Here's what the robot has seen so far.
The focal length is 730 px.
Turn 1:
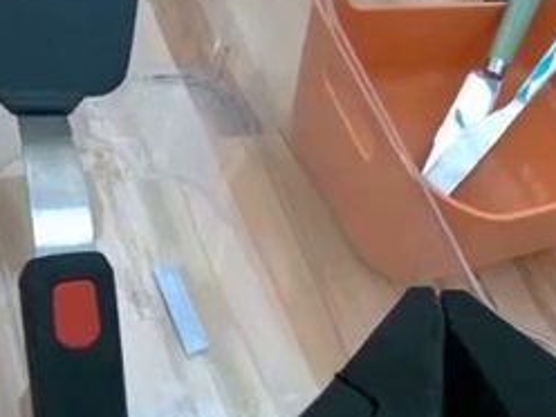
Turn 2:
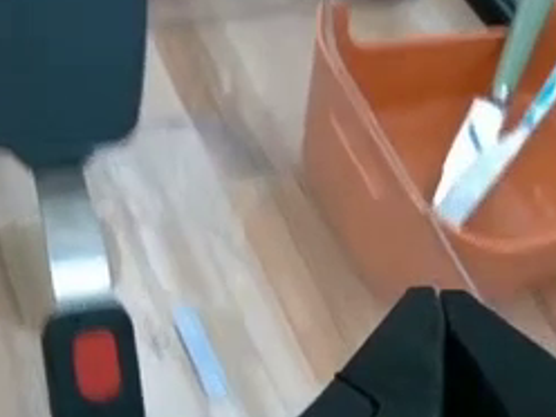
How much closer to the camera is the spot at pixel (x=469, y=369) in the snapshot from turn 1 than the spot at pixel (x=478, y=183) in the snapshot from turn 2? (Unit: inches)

10.6 in.

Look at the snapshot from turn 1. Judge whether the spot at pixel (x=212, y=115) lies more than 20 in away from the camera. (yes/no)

No.

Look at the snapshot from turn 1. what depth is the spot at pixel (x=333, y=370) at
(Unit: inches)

~11.7 in.

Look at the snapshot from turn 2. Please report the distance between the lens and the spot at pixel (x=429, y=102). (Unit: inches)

~15.8 in.

